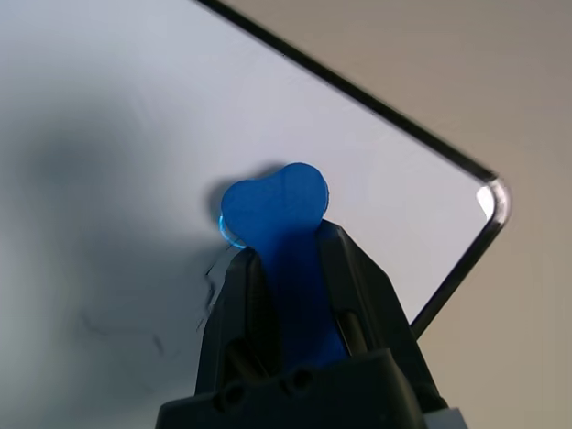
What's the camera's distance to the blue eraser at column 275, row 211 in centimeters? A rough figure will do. About 12 centimetres
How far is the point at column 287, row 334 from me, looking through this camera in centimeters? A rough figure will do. About 12 centimetres
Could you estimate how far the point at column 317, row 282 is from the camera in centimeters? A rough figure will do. About 12 centimetres
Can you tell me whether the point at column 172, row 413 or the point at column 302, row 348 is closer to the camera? The point at column 172, row 413
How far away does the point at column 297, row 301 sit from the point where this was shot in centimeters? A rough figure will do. About 12 centimetres
